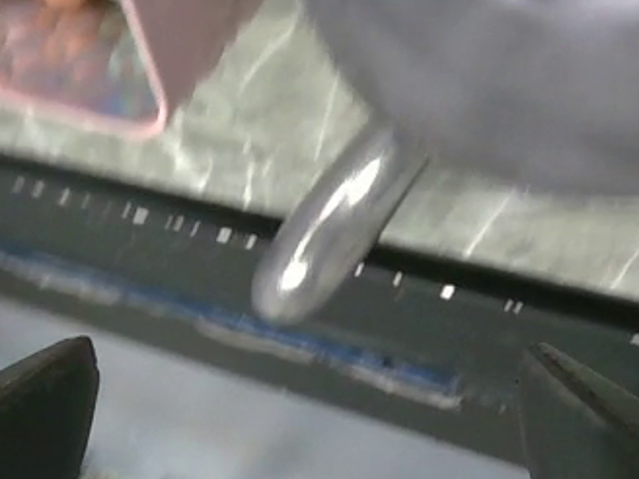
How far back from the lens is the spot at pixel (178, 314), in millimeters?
339 mm

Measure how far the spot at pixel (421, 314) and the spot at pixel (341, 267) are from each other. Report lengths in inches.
3.7 in

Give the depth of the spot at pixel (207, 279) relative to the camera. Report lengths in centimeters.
30.7 cm

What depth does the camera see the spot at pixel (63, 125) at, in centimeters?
26.5 cm

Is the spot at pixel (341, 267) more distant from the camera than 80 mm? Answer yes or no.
yes

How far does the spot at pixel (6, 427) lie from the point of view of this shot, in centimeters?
11.1 cm

